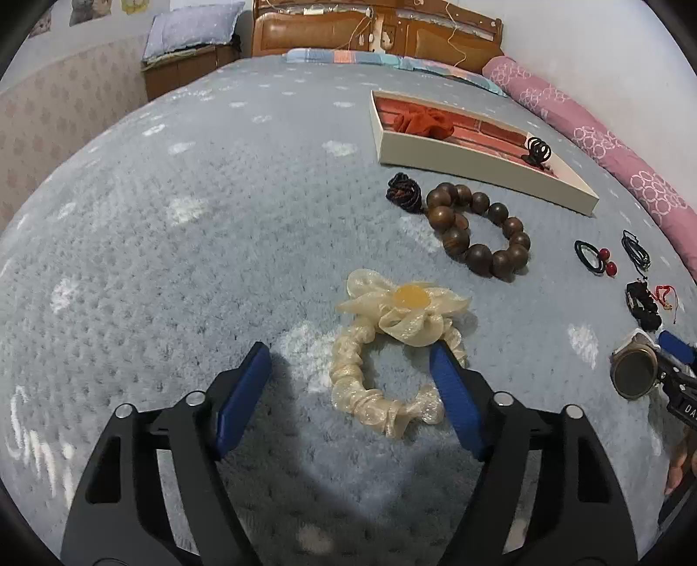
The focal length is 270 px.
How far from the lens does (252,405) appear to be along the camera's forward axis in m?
0.087

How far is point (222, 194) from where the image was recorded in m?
0.200

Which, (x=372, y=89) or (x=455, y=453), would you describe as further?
(x=372, y=89)

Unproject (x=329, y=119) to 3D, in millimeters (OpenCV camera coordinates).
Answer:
(-27, -230, 345)

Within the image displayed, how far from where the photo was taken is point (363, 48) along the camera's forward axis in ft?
4.213

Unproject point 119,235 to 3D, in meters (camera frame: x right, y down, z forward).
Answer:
(-0.184, -0.034, 0.156)

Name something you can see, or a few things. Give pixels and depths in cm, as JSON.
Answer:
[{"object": "cream scrunchie", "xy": [384, 370], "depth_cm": 12.3}]

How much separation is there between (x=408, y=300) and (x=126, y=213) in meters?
0.240

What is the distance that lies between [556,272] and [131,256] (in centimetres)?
33.7

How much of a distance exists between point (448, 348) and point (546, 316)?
108 millimetres

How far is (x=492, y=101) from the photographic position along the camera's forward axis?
0.832m

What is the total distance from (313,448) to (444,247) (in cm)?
14.7

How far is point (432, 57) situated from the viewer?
1.291 metres

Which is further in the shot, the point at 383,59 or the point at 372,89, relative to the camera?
the point at 383,59

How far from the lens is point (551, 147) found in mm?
487

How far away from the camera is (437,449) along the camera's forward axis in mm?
96

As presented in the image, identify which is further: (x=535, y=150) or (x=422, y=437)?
(x=535, y=150)

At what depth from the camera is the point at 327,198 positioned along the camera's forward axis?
207mm
